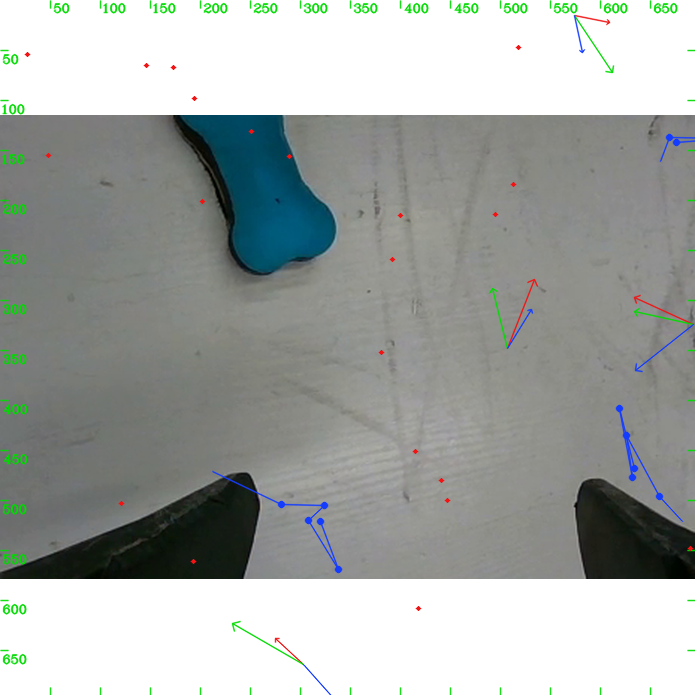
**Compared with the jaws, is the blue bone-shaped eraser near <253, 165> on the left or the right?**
Left

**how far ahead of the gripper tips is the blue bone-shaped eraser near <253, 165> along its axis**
4.8 in

